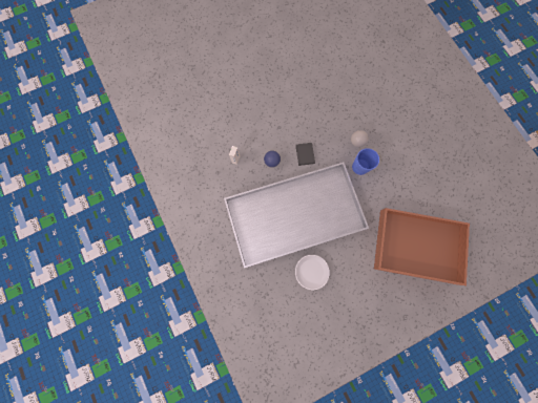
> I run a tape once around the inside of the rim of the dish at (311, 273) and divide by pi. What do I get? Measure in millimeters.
72
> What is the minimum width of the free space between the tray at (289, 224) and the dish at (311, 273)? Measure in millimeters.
16
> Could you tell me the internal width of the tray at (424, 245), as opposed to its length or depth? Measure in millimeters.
129
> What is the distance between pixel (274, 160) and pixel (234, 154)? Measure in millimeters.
92
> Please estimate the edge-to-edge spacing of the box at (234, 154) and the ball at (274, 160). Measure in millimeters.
59
